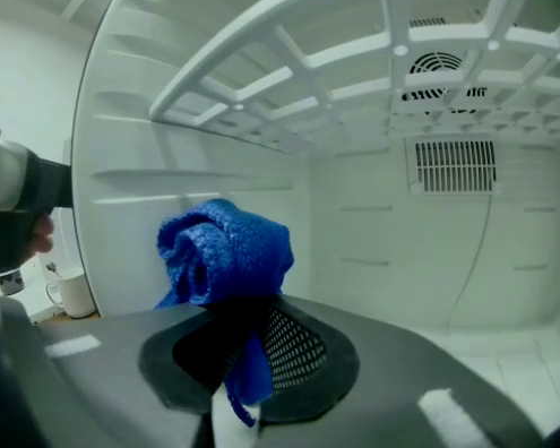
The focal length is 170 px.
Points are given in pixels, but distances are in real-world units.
### Kindly provide the distance between point column 380, row 97 and point column 175, row 263.
0.141 m

### What is the distance between the camera and point column 121, row 304?
0.059 m

### What's the 3D distance point column 121, row 304 to point column 119, row 248?
0.029 m

### From where this photo was taken, how far away is point column 106, row 302?
0.053 m

### Please tell me the depth of point column 189, row 155 as seen from the camera.
0.086 m

### what is distance of point column 119, row 248 to the camera
0.059 m

### Estimate depth: point column 175, row 263.
0.085 m

